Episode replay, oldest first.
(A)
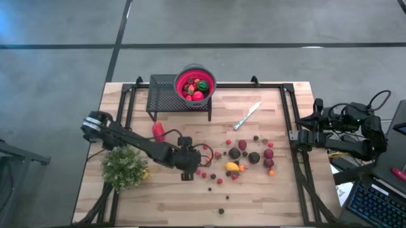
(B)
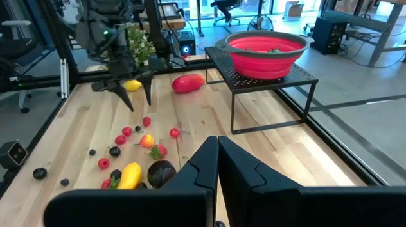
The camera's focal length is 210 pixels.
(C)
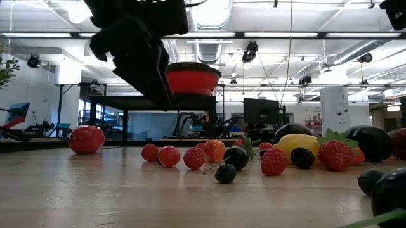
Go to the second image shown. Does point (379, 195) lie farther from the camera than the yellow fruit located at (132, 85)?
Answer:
no
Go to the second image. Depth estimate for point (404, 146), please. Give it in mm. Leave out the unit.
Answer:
1589
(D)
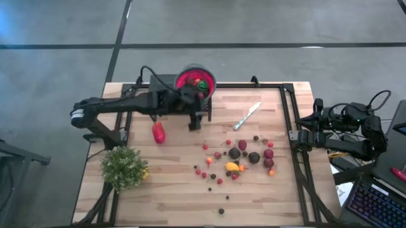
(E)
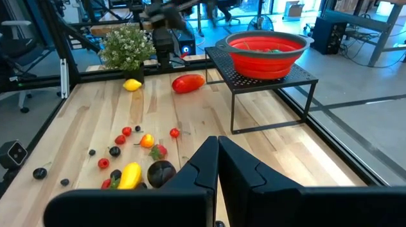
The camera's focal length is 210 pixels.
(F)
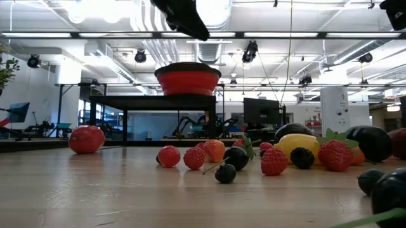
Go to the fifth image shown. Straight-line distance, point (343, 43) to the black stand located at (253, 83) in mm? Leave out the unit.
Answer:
3292
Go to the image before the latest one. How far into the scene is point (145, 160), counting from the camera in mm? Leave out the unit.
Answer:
482
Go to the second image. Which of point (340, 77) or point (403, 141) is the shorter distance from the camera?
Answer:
point (403, 141)
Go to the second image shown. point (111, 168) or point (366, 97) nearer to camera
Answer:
point (111, 168)
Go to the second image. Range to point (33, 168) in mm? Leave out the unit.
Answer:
470
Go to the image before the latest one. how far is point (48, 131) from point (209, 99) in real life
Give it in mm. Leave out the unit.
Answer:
484
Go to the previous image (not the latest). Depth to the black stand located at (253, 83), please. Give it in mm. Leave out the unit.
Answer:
488
